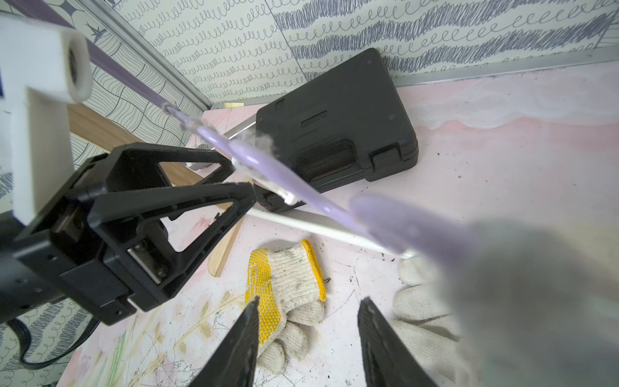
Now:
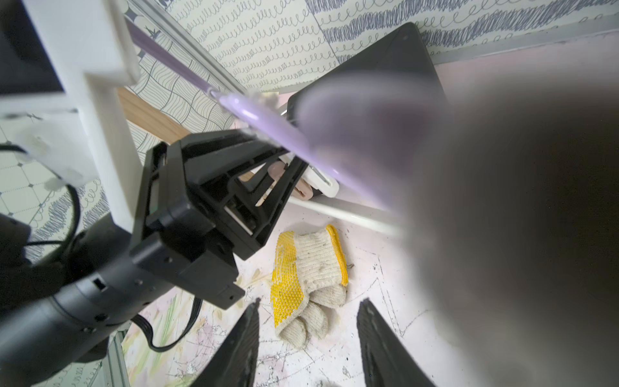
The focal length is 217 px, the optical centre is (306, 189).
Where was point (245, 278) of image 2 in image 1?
[212, 303]
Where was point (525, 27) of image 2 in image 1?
[464, 61]
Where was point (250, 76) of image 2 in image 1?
[212, 85]
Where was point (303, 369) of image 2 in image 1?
out of view
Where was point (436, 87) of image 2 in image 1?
[398, 107]
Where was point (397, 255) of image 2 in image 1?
[372, 265]
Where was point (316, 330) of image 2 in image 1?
[295, 351]
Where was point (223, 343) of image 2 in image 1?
on the gripper
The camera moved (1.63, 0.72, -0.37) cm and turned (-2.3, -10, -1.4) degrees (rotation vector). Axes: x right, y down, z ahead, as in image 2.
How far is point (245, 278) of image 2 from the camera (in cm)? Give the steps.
In image 1: (212, 303)
Lens distortion: small, but non-square pixels can throw off triangulation
Depth by eye ≈ 38.6 cm
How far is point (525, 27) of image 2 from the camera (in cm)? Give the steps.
In image 1: (464, 61)
Lens distortion: small, but non-square pixels can throw off triangulation
Depth by eye ≈ 27.8 cm
